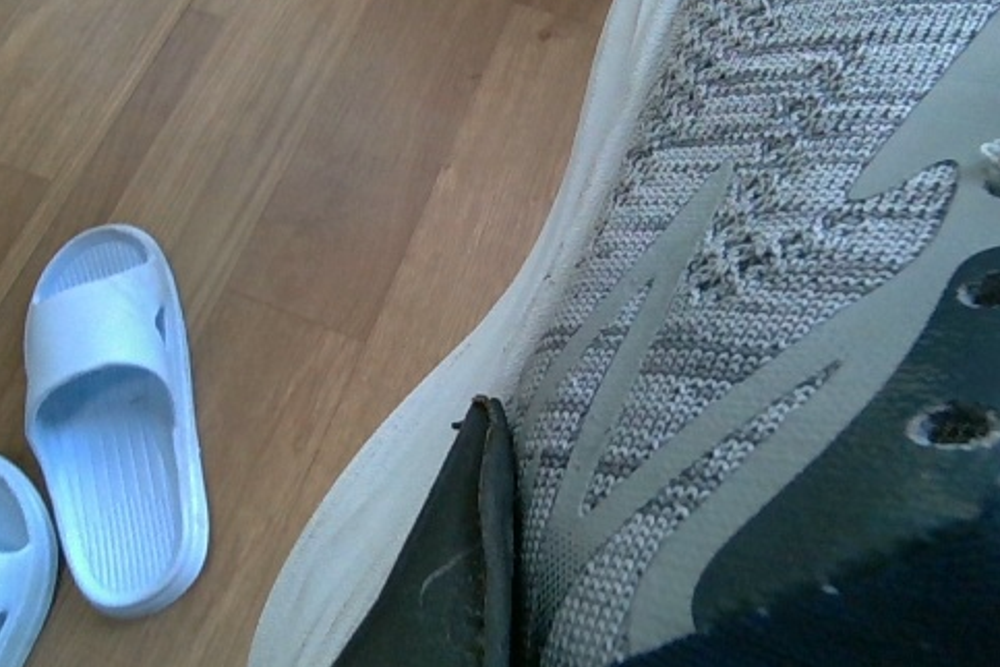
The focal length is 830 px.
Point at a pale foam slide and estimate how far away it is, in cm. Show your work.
Position in the image: (110, 411)
Edge pixels: (88, 230), (133, 613)
Size in pixels = sqrt((133 - 88)**2 + (613 - 230)**2) = 386 px
Real size ~ 24.7 cm
Depth = focal length * real size / size in pixels = 830 * 24.7 / 386 = 53.1 cm
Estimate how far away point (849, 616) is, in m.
0.05
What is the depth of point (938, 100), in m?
0.08
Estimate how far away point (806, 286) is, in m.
0.07
